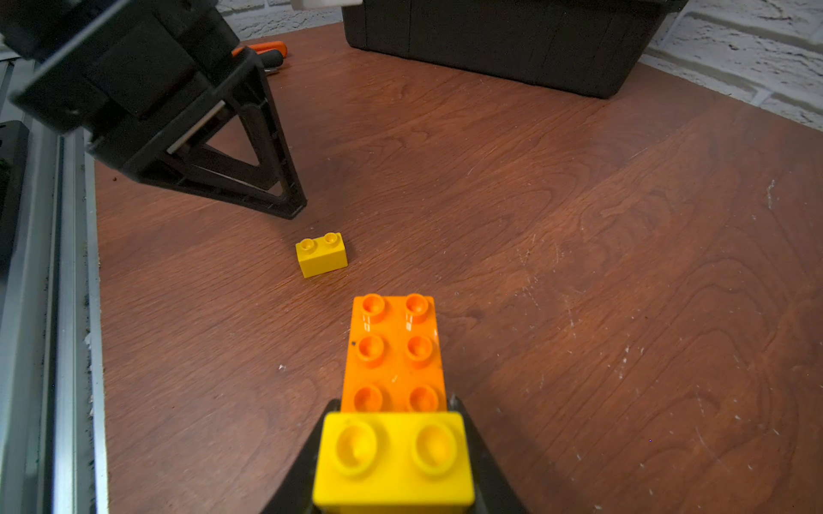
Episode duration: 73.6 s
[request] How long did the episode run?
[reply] The episode ran for 73.6 s.
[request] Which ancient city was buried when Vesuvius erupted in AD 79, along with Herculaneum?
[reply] Pompeii
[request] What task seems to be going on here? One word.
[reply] Stacking
[request] teleop here, will the loose small yellow lego brick at (321,255) fit between the pads at 10 mm open? True or false?
[reply] false
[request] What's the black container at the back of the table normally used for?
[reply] It's normally used for holding or storing things.
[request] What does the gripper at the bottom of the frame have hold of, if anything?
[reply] a yellow toy brick
[request] Depth reading at the loose small yellow lego brick at (321,255)?
[reply] ~186 mm
